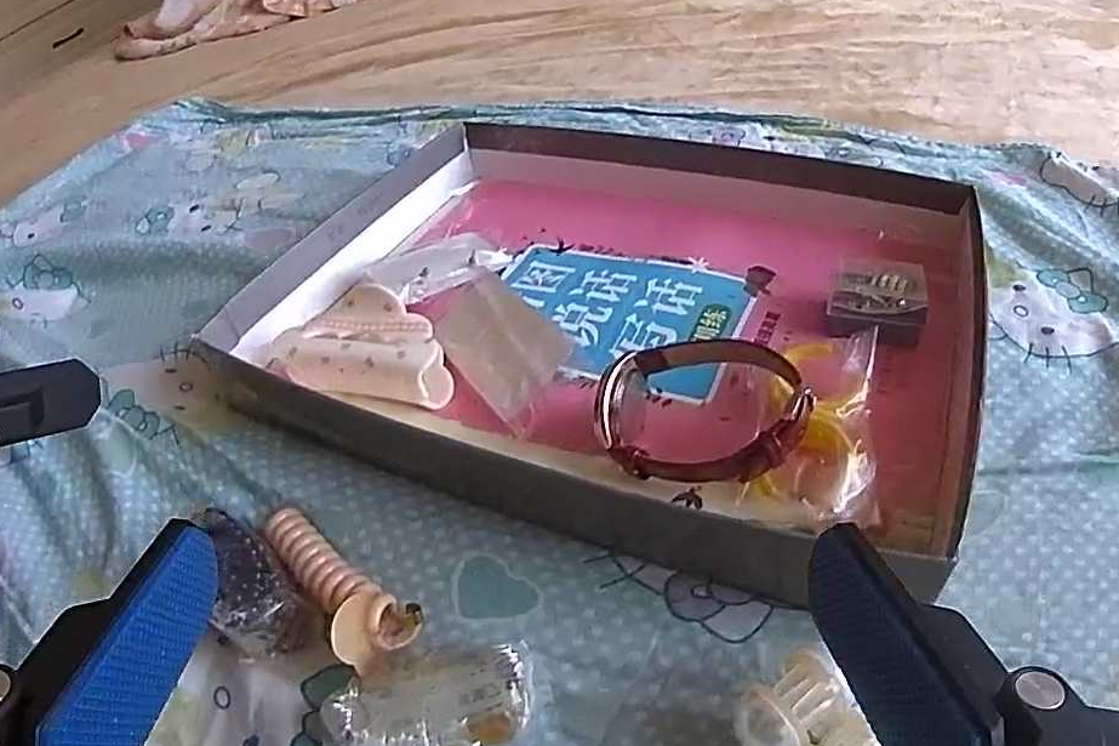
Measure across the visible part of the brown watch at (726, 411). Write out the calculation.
Actual size: about 7.3 cm
Endpoints: (594, 411), (811, 411)
Size in the image = 811 - 594 = 217 px
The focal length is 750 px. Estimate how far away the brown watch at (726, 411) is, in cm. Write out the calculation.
Distance = focal length * actual size / size in the image = 750 * 7.3 / 217 = 25.2 cm
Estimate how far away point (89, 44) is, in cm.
204.3
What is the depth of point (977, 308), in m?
0.25
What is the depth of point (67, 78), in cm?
105.2
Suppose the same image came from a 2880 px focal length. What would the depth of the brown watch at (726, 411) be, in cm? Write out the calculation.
Distance = focal length * actual size / size in the image = 2880 * 7.3 / 217 = 96.9 cm
